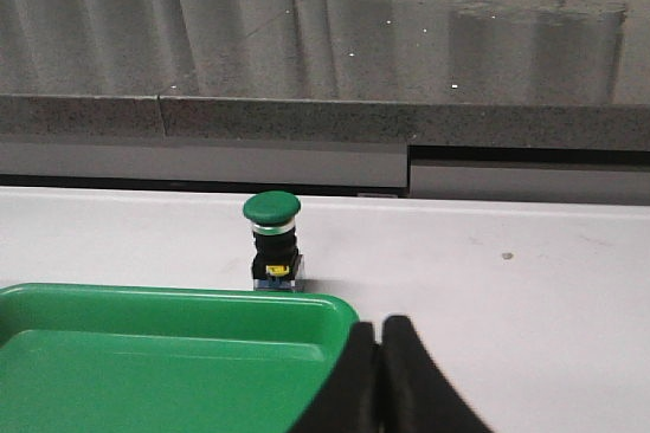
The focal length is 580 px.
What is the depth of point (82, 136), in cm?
55.4
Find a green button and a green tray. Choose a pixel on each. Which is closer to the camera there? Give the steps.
Green button: at (275, 206), depth ≈ 38.7 cm
Green tray: at (143, 394), depth ≈ 34.2 cm
Compare the depths: 34.2 < 38.7
Closer to the camera: green tray
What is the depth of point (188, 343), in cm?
38.0
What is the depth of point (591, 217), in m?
0.518
